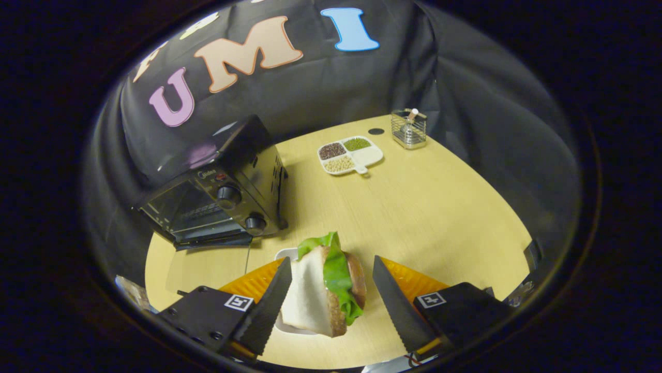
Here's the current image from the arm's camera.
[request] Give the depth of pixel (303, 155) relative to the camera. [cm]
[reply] approx. 45.5 centimeters
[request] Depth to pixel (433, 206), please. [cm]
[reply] approx. 26.6 centimeters
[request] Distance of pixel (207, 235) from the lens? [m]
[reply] approx. 0.267 meters
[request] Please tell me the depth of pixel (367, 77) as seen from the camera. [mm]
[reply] approx. 461 millimeters
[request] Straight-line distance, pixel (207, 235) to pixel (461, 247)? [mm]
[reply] approx. 475 millimeters
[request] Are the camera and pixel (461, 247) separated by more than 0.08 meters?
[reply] yes
